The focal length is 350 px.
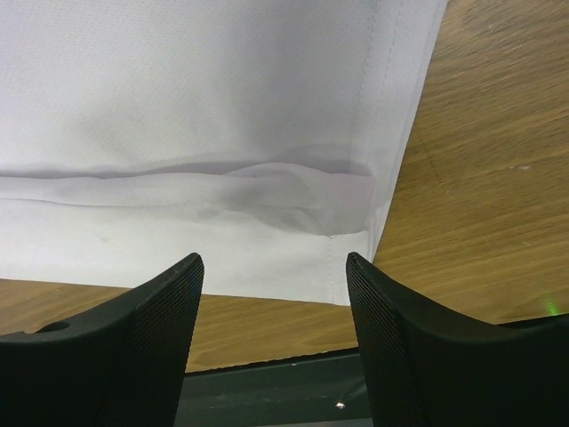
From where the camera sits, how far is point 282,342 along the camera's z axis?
0.860 feet

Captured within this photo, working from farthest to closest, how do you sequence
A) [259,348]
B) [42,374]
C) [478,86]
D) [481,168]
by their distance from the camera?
1. [259,348]
2. [481,168]
3. [478,86]
4. [42,374]

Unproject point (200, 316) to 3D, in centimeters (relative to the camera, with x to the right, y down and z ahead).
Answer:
(-6.1, 7.1, 24.6)

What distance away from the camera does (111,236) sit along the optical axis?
0.191 m

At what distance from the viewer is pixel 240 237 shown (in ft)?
0.607

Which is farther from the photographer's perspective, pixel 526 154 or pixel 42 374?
pixel 526 154

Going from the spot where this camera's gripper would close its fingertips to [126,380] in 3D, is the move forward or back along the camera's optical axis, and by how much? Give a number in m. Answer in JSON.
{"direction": "back", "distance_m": 0.068}

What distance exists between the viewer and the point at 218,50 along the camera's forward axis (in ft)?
0.399

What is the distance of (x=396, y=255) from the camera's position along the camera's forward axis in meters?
0.186

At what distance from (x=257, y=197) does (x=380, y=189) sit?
57 millimetres

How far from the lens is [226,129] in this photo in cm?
14.4

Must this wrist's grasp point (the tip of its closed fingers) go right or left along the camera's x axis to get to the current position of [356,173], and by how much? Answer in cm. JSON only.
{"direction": "right", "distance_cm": 3.6}

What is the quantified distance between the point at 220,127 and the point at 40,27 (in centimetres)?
7.0

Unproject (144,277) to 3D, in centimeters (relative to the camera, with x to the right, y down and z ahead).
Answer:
(-8.8, 3.8, 21.4)

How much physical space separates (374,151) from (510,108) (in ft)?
0.168

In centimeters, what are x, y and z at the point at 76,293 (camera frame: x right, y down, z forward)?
(-14.6, 5.4, 23.9)

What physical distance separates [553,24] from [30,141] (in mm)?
205

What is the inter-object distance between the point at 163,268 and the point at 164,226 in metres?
0.037

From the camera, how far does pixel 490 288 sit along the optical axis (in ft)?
0.650

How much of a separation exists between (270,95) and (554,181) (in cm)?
12.5

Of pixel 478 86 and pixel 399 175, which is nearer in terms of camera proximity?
pixel 478 86

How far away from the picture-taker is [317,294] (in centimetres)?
21.0

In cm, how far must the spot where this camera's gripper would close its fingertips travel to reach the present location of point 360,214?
5.0

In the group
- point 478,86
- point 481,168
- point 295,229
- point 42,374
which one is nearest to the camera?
point 42,374

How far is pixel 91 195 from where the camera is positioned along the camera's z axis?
17.2cm

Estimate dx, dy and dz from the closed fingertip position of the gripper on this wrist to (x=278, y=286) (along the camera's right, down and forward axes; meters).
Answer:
(0.001, 0.022, 0.059)

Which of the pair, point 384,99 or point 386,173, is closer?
point 384,99
